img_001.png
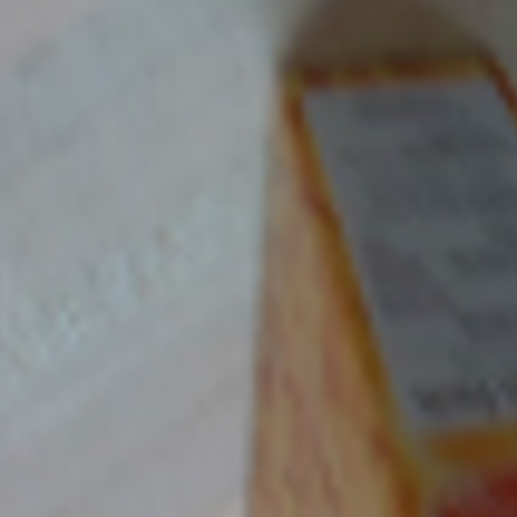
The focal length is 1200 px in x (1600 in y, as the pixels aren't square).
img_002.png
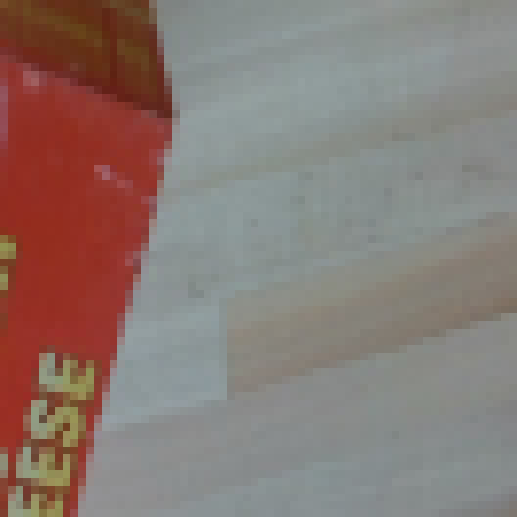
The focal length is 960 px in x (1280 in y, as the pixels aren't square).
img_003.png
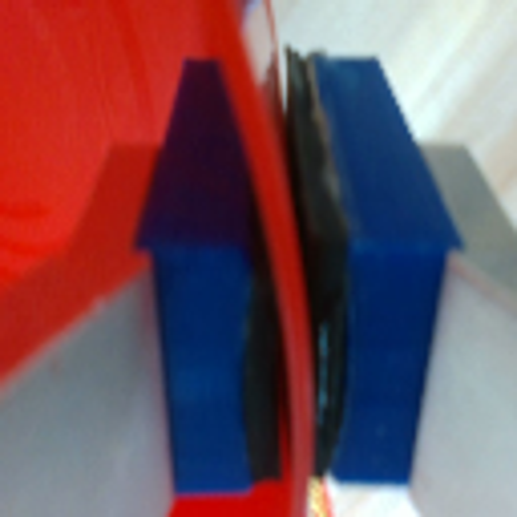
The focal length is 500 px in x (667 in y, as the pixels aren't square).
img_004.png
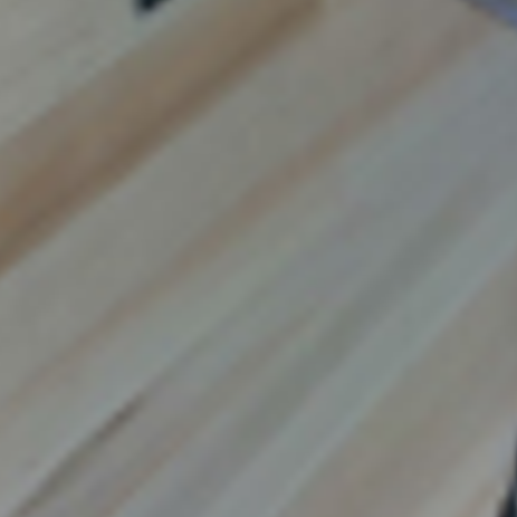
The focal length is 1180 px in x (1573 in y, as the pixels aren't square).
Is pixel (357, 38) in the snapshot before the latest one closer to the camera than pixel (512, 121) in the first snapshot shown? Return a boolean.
False
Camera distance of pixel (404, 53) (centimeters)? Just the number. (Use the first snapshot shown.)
16.8
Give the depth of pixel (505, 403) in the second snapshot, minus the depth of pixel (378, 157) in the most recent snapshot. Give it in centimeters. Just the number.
-10.4
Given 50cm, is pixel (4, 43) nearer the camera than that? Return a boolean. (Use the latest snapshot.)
True
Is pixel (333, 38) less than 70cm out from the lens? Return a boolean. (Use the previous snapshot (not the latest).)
True
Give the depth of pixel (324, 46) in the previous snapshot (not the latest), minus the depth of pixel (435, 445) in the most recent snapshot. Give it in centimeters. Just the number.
-33.7
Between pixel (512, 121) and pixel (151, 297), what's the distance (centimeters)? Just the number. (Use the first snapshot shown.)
5.5
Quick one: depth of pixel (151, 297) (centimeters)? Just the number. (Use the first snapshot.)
17.6
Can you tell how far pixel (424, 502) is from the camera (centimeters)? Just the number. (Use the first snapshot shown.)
11.8
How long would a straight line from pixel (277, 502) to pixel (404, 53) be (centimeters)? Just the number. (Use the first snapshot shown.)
5.1
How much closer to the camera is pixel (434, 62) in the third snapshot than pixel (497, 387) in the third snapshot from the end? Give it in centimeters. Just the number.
6.9
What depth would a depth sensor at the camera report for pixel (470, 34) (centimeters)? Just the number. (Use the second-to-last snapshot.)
36.1
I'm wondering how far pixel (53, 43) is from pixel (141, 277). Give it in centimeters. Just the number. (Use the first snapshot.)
3.1
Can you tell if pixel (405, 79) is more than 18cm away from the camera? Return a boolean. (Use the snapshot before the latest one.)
True
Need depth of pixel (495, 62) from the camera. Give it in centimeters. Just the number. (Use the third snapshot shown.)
37.2
